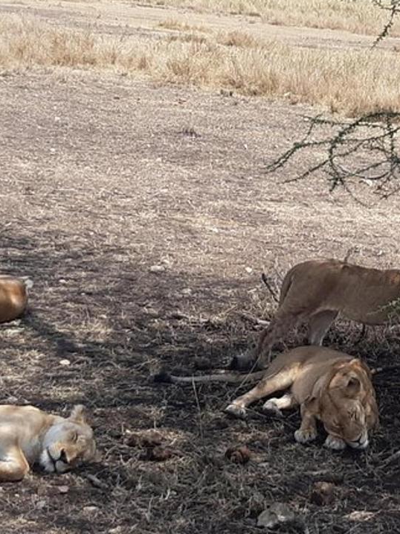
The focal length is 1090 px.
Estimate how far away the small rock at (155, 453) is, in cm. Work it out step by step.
Opposite edges: (141, 453), (174, 453)
True span ≈ 14.7 cm
Span in pixels = 174 − 141 = 33 px
Distance = focal length × true span / span in pixels = 1090 × 14.7 / 33 = 485.5 cm
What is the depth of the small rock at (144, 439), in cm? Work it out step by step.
Opposite edges: (124, 439), (164, 439)
True span ≈ 18.0 cm
Span in pixels = 164 − 124 = 40 px
Distance = focal length × true span / span in pixels = 1090 × 18.0 / 40 = 490.5 cm
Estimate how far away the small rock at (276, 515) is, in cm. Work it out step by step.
Opposite edges: (256, 520), (295, 510)
True span ≈ 15.8 cm
Span in pixels = √((295 − 256)² + (520 − 510)²) = 40 px
Distance = focal length × true span / span in pixels = 1090 × 15.8 / 40 = 430.6 cm
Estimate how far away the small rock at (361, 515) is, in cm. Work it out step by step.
Opposite edges: (344, 516), (375, 514)
True span ≈ 12.7 cm
Span in pixels = √((375 − 344)² + (516 − 514)²) = 31 px
Distance = focal length × true span / span in pixels = 1090 × 12.7 / 31 = 446.5 cm
